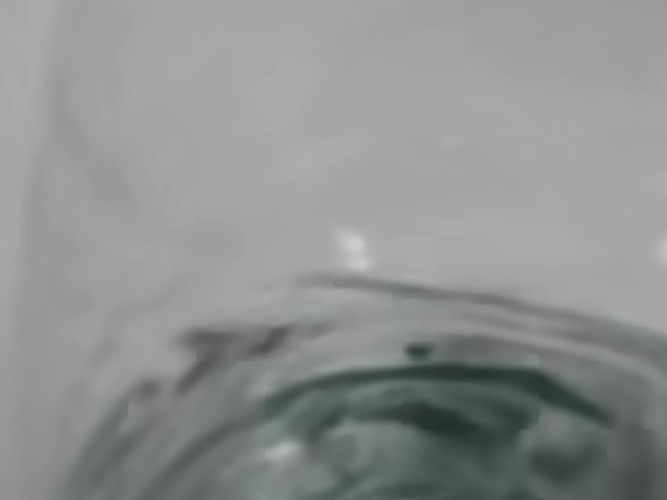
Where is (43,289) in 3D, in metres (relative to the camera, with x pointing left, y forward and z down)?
(0.072, 0.268, 0.010)

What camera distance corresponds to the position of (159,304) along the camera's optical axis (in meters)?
0.267

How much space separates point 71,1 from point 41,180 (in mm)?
147

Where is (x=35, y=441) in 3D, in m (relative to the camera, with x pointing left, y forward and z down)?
(0.061, 0.219, 0.039)

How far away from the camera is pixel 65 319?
258mm

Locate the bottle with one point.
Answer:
(509, 349)

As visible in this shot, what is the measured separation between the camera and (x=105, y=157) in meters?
0.329

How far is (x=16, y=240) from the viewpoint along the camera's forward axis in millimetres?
284

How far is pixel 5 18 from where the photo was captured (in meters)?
0.421

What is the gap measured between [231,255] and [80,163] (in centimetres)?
6.5

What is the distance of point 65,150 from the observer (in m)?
0.331

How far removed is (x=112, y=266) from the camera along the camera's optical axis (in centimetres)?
28.0

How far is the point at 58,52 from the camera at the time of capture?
15.49 inches
